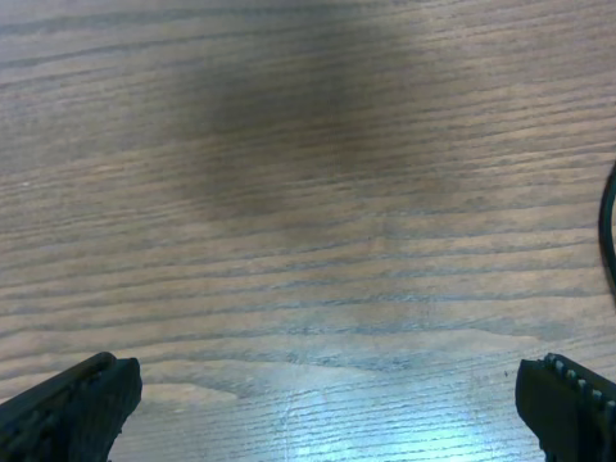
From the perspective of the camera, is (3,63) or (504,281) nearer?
(504,281)

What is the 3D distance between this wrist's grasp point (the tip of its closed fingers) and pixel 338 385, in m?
0.13

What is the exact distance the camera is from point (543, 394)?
84mm

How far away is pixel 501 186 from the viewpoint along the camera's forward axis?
21.6 cm

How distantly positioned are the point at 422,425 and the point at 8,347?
229 millimetres

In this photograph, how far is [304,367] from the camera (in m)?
0.22

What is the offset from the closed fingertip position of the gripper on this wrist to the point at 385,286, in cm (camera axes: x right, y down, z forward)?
(3.7, -0.4, 12.4)

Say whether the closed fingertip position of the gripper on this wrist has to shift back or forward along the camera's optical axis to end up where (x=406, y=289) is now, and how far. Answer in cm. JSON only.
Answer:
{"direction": "forward", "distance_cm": 12.3}

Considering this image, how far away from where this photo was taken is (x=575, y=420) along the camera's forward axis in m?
0.07

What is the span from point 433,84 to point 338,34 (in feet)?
0.19

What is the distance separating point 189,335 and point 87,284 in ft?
0.21

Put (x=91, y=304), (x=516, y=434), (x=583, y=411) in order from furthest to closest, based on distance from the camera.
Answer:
(x=91, y=304) > (x=516, y=434) > (x=583, y=411)

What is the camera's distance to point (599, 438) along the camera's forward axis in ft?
0.22

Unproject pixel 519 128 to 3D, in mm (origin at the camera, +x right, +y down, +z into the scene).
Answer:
(113, -55, 216)

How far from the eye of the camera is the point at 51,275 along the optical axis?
9.31 inches

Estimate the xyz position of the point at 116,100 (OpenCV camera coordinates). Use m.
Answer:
(-0.107, -0.073, 0.238)

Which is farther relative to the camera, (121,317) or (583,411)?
(121,317)

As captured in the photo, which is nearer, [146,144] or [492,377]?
[492,377]

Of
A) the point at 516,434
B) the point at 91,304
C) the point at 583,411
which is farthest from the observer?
the point at 91,304

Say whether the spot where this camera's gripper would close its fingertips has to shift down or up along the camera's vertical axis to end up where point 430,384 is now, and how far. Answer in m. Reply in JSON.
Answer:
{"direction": "down", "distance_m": 0.046}

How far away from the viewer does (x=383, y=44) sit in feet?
0.74

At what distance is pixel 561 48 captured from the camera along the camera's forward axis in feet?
0.71

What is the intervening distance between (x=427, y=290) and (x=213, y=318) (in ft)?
0.38

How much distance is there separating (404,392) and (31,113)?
0.26 metres

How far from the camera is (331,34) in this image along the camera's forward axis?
229 millimetres

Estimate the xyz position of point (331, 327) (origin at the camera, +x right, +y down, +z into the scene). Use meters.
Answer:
(0.013, 0.051, 0.220)

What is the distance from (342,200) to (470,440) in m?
0.14
